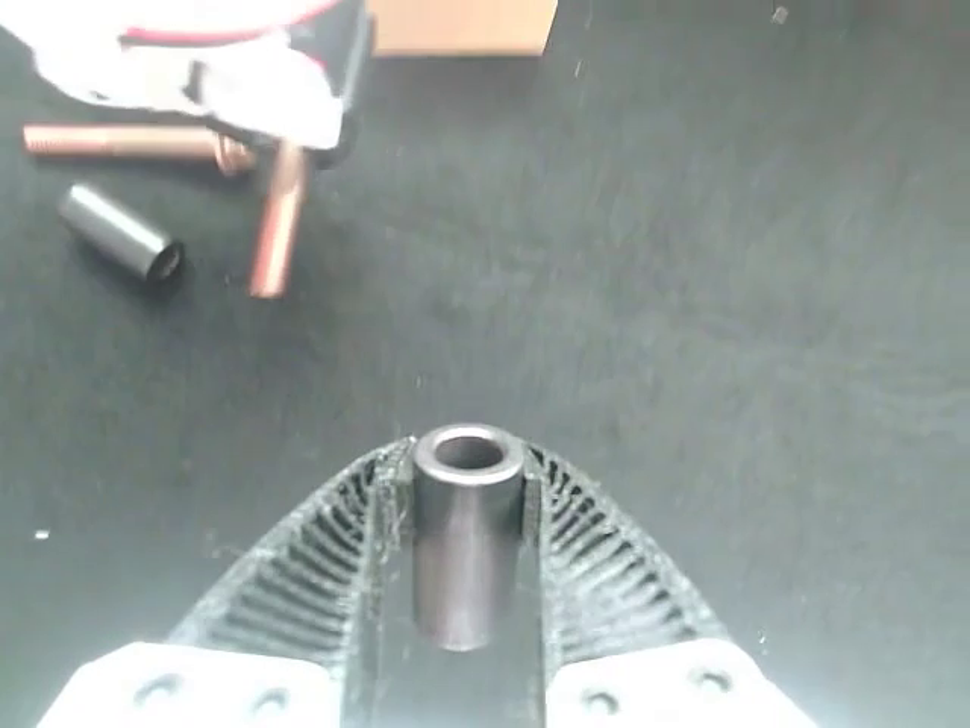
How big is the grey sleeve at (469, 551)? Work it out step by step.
True span ≈ 4.3 cm
Edge pixels: (469, 425), (469, 649)
Span in pixels = 649 - 425 = 224 px
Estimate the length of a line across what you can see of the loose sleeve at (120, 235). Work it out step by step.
True span ≈ 1.7 cm
Edge pixels: (106, 258), (134, 215)
Span in pixels = √((134 - 106)² + (258 - 215)²) = 51 px
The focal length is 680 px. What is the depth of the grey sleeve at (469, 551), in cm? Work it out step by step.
Depth = focal length · true span / span in pixels = 680 · 4.3 / 224 = 13.1 cm
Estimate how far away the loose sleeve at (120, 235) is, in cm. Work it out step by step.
Depth = focal length · true span / span in pixels = 680 · 1.7 / 51 = 22.7 cm
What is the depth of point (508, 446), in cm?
12.5
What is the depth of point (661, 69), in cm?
26.3
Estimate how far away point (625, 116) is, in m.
0.259
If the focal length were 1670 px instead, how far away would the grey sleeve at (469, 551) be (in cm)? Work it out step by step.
Depth = focal length · true span / span in pixels = 1670 · 4.3 / 224 = 32.1 cm
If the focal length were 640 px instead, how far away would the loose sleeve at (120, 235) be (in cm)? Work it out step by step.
Depth = focal length · true span / span in pixels = 640 · 1.7 / 51 = 21.3 cm
